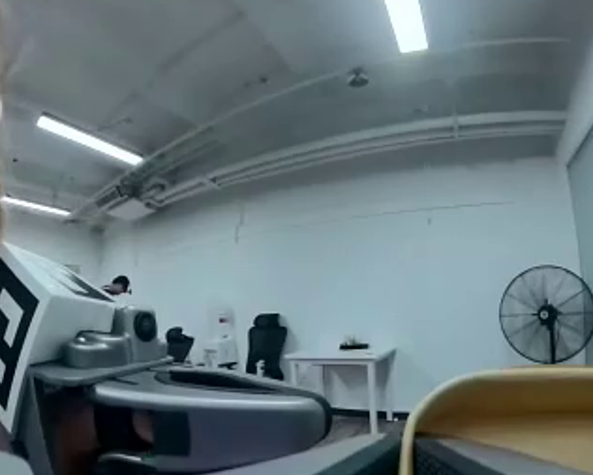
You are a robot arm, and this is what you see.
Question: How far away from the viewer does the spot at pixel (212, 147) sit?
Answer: 12.4 ft.

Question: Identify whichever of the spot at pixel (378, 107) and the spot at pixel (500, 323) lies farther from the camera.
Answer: The spot at pixel (378, 107).

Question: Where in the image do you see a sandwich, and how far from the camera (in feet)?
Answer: This image doesn't seem to have a sandwich in it.

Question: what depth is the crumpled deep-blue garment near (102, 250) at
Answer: I don't see a crumpled deep-blue garment.

